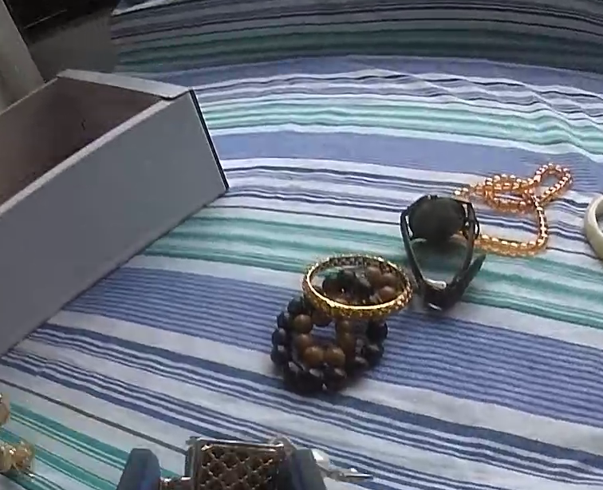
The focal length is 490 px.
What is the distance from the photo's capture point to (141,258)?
0.382 meters

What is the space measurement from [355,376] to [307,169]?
0.216 m

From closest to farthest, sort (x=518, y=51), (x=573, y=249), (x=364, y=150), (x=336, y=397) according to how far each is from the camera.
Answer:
(x=336, y=397), (x=573, y=249), (x=364, y=150), (x=518, y=51)

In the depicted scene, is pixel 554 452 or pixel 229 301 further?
pixel 229 301

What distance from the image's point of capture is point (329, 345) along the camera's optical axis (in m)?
0.275

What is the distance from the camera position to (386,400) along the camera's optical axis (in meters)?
0.248

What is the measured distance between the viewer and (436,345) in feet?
0.879

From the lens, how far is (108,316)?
1.099 ft

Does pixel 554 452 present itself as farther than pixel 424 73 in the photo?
No

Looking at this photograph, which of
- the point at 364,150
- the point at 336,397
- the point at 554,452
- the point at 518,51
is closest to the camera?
the point at 554,452

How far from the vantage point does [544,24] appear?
1.684ft

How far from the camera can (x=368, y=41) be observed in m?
0.614

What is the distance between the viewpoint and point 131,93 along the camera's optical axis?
408 millimetres

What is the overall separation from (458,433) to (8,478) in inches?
10.59

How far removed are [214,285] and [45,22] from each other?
38.24 inches

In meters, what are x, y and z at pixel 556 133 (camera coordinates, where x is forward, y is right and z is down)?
(0.406, 0.238, -0.110)

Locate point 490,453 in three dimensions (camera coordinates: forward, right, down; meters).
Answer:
(0.213, 0.096, 0.097)

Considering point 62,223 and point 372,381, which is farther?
point 62,223

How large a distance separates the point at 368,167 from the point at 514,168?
126 mm

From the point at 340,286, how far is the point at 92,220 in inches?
7.59

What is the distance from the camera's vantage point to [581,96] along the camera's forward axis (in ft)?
1.512

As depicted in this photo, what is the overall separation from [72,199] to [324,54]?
0.438 meters

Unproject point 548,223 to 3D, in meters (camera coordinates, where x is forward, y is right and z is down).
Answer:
(0.325, 0.180, -0.022)
